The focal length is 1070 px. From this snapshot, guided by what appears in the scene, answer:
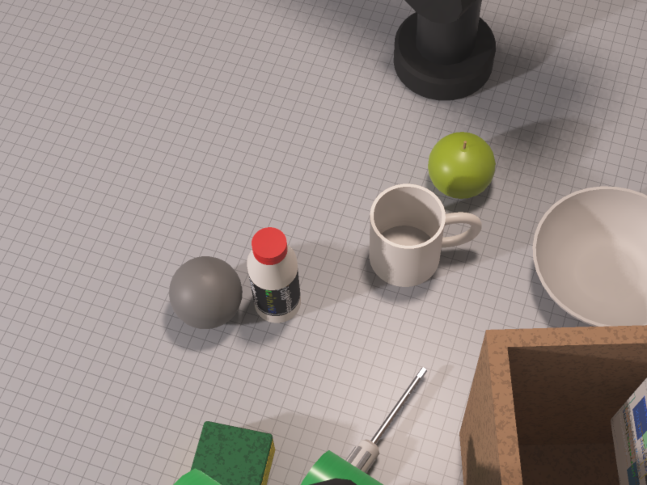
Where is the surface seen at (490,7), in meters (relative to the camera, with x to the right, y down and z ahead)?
(0.183, -0.258, 1.177)

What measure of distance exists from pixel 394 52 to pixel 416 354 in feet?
1.094

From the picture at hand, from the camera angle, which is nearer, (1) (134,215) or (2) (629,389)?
(2) (629,389)

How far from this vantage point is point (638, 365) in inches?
30.62

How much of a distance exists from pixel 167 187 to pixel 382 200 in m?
0.231

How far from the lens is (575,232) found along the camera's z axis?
102.5 centimetres

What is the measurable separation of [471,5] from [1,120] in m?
0.498

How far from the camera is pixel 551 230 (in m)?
1.011

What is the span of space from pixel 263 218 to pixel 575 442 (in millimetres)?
363

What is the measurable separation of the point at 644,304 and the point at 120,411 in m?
0.488

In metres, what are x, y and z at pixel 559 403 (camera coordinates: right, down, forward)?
(0.186, 0.127, 0.843)

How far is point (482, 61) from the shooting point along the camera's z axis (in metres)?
1.097

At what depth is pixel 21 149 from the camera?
110.1 centimetres

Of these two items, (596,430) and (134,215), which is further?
(134,215)

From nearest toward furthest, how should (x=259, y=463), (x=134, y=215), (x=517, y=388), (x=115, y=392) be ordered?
(x=517, y=388) < (x=259, y=463) < (x=115, y=392) < (x=134, y=215)

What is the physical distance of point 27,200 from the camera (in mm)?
1071

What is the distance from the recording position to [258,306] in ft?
3.227

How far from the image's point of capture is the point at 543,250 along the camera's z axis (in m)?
1.001

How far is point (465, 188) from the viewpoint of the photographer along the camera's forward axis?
3.347 feet

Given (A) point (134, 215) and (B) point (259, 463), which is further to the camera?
(A) point (134, 215)

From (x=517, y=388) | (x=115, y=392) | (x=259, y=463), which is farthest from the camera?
(x=115, y=392)

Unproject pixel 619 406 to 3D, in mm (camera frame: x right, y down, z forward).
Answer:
(235, 130, 851)

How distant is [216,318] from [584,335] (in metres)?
0.348
